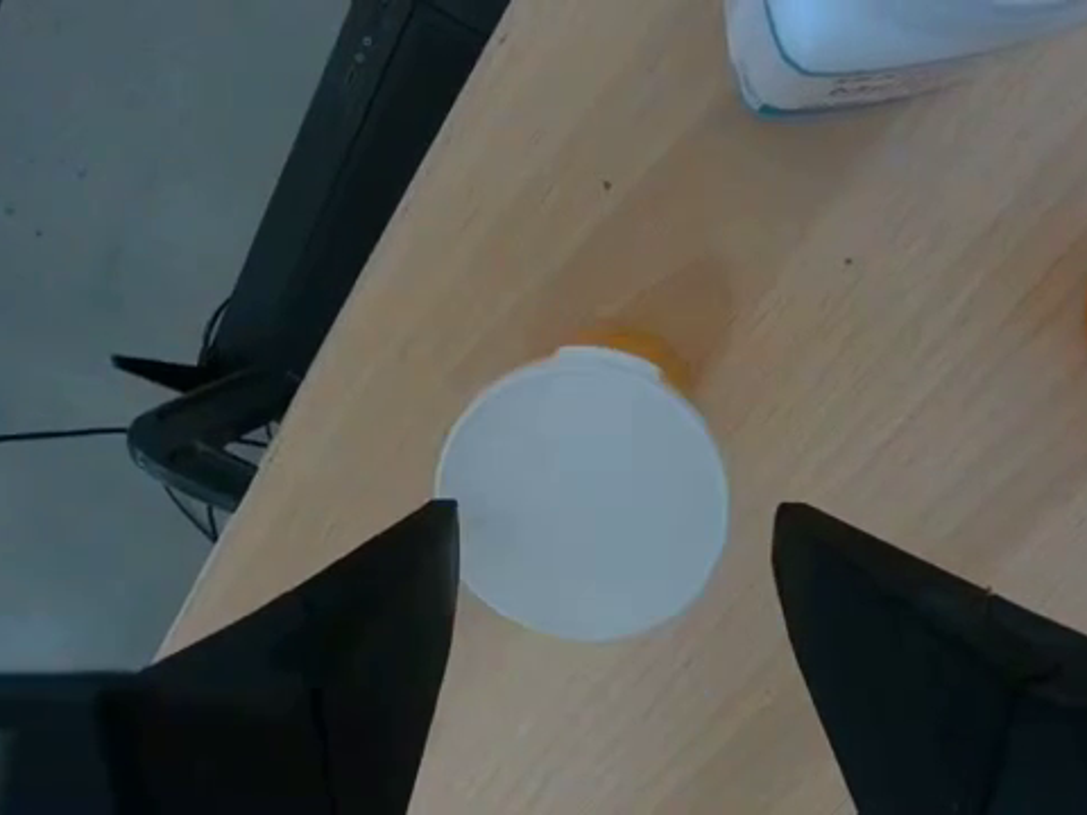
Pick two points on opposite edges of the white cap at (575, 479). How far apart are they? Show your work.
Real size: about 4.4 cm
Edge pixels: (526, 364), (641, 633)
Size in the image = sqrt((641 - 526)^2 + (633 - 364)^2) = 293 px
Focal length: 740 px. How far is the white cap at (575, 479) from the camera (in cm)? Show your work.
Depth = focal length * real size / size in the image = 740 * 4.4 / 293 = 11.1 cm
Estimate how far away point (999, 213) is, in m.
0.150
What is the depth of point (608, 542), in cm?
10.6
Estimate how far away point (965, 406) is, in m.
0.161
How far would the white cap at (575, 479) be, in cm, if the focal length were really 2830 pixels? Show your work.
Depth = focal length * real size / size in the image = 2830 * 4.4 / 293 = 42.5 cm
